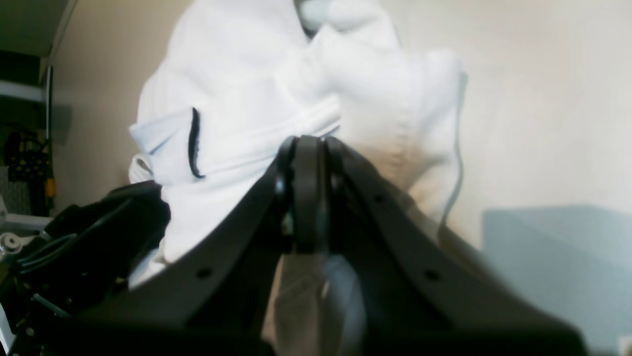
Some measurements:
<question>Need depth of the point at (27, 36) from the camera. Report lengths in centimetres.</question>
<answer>73.5 centimetres</answer>
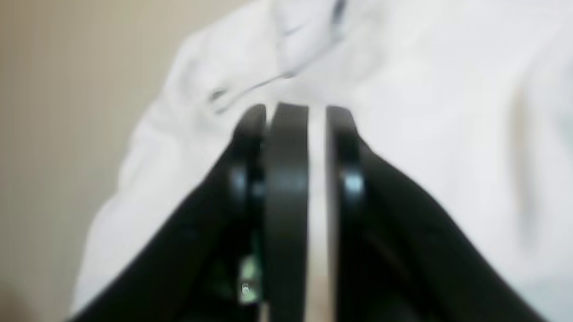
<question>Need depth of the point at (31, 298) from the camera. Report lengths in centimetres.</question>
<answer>34.8 centimetres</answer>
